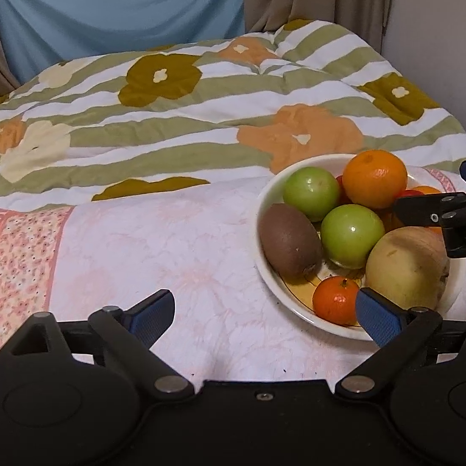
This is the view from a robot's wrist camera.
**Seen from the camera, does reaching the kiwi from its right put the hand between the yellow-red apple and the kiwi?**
Yes.

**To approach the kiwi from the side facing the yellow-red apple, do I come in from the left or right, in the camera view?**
Right.

